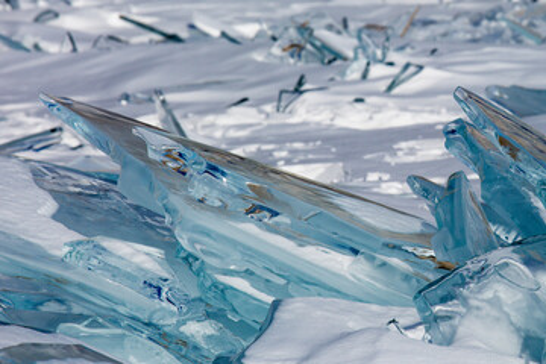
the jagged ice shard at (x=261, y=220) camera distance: 3.23 metres
